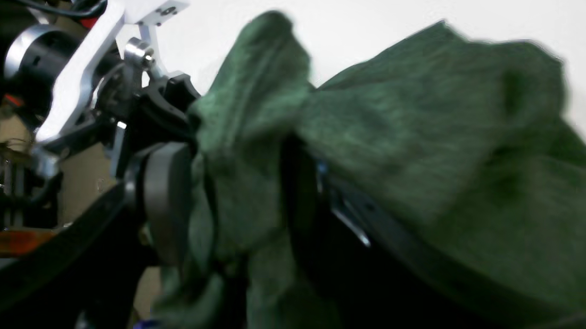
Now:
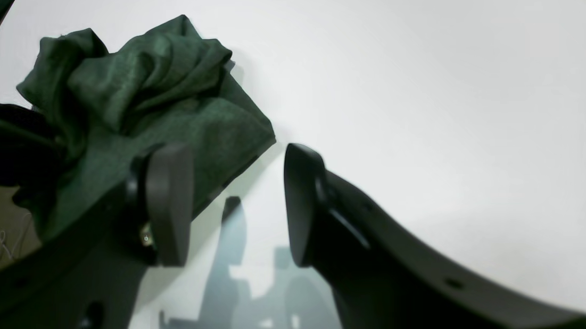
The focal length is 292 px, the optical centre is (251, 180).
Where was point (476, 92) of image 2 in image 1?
out of view
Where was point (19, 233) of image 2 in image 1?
[113, 184]
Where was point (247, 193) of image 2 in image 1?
hidden
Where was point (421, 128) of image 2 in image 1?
out of view
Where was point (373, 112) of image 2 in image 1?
out of view
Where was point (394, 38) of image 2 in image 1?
out of view
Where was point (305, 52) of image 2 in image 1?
out of view
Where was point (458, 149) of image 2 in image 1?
out of view
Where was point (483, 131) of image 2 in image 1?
out of view
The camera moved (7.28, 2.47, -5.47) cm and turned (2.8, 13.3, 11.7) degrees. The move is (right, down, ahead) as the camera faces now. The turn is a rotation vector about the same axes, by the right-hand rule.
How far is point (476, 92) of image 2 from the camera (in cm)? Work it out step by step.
Match in image 1: out of view, so can't triangulate
Depth by eye ~ 16.3 cm
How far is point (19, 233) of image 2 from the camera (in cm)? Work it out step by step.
Match in image 1: (113, 184)
Lens distortion: small
Corrected for the turn = (113, 184) rotated by (-2.8, -13.3, -11.7) degrees = (24, 240)
Disparity in y = 240 - 233 = 7 px, too small to triangulate
Depth by eye ~ 157.5 cm
